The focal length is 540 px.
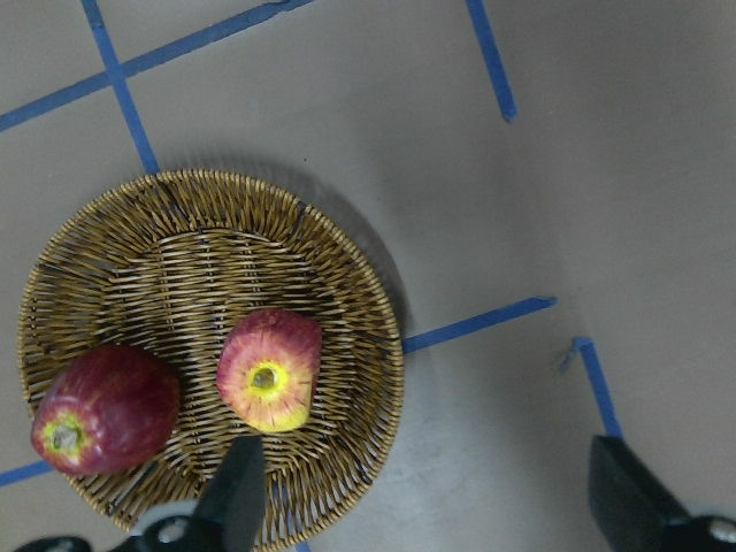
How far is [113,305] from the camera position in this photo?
1.234ft

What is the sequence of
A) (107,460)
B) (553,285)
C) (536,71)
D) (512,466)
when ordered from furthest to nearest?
(512,466) > (553,285) > (536,71) > (107,460)

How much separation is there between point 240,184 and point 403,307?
0.438 feet

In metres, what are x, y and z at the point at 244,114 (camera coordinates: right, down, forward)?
(-0.088, -0.106, 0.352)

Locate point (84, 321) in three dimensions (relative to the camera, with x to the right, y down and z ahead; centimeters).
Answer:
(-20.6, 3.2, 37.6)

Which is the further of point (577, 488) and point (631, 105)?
point (577, 488)

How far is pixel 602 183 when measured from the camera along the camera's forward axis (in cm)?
34.5

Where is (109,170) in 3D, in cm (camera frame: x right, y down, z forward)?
(-18.2, -7.1, 36.5)

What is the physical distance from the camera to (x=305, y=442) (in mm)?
380

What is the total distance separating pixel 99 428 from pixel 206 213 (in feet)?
0.47

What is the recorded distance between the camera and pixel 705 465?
14.68 inches

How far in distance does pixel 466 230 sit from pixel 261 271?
141 mm

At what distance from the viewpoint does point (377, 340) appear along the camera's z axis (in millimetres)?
349

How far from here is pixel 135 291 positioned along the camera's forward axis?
376 millimetres

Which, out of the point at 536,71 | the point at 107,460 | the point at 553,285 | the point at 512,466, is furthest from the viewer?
the point at 512,466

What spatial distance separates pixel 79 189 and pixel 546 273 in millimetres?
322

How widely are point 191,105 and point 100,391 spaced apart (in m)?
0.19

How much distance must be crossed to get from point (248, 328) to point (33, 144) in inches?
8.15

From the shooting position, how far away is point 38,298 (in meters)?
0.35

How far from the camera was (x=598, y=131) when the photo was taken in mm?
340

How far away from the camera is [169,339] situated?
0.38m

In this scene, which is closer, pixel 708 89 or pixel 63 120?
pixel 708 89
